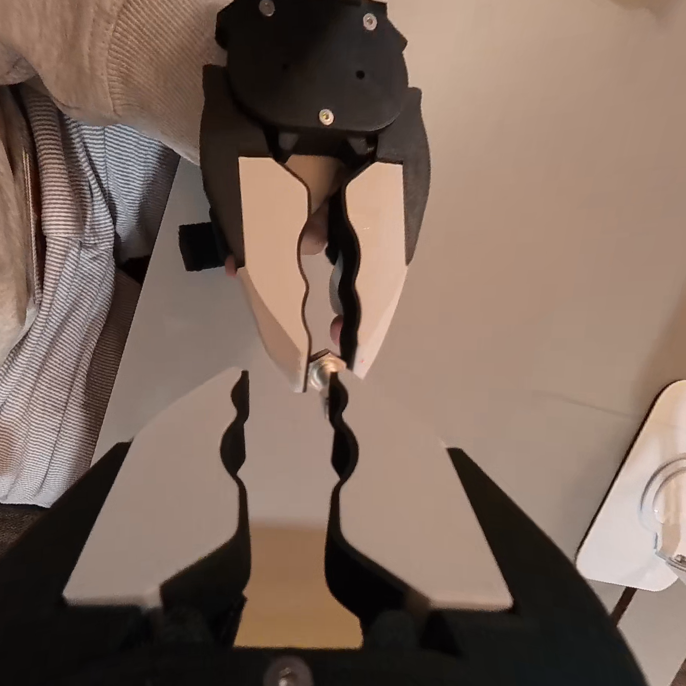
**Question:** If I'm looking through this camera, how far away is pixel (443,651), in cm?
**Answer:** Approximately 5.9 cm.

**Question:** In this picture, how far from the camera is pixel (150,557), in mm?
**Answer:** The camera is 61 mm from pixel (150,557).

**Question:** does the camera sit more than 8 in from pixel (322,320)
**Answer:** yes

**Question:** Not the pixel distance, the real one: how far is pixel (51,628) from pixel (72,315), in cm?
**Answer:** Roughly 32.2 cm.

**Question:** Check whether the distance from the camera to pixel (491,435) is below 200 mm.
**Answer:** no

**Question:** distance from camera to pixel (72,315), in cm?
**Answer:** Looks like 31.1 cm.

